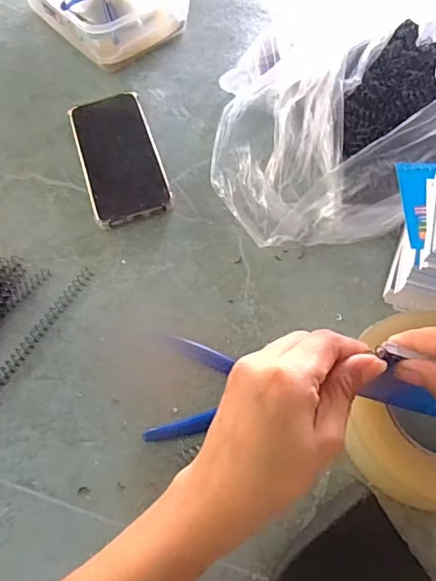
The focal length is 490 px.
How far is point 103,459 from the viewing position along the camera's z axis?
388mm

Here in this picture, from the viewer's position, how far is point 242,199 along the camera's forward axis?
48.3cm

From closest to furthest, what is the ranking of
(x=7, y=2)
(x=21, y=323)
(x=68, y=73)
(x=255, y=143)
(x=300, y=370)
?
(x=300, y=370) → (x=21, y=323) → (x=255, y=143) → (x=68, y=73) → (x=7, y=2)

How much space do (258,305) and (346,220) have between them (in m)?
0.111

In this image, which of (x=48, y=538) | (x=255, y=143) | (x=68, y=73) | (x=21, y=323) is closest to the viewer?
(x=48, y=538)

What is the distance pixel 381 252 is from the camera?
464 mm

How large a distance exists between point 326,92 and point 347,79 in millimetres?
32

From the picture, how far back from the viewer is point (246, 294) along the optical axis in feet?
1.461

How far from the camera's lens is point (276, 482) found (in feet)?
0.776

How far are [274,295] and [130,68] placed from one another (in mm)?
359

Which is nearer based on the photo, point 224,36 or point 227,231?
point 227,231

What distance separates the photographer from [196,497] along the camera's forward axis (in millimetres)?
247

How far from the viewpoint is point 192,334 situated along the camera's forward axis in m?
0.428

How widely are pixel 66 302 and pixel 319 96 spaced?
12.36 inches

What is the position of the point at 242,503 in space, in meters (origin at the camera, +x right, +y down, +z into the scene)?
(0.011, 0.098, 0.236)

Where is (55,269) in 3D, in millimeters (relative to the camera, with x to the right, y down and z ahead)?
(-156, -20, 462)

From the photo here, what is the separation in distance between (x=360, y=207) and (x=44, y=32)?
0.505 m

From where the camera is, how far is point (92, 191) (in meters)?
0.492

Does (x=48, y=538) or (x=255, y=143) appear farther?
(x=255, y=143)

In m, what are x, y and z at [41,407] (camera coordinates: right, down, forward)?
(-0.147, 0.097, 0.407)

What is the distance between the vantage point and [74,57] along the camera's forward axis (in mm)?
611

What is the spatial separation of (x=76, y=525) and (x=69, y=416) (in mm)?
80

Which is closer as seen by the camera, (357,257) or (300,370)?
(300,370)
